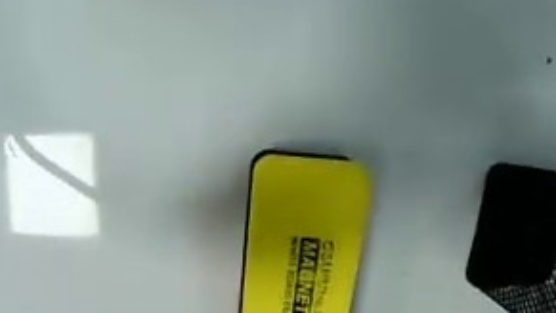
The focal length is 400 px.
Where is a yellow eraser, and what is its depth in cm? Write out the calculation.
Position in the image: (308, 207)
Endpoints: (245, 265), (356, 274)
Apparent span = √((356 - 245)² + (274 - 265)²) = 111 px
Actual span ≈ 4.8 cm
Distance from the camera = focal length · actual span / apparent span = 400 · 4.8 / 111 = 17.3 cm
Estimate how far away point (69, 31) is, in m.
0.168
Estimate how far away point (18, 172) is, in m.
0.172
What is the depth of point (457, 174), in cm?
19.8
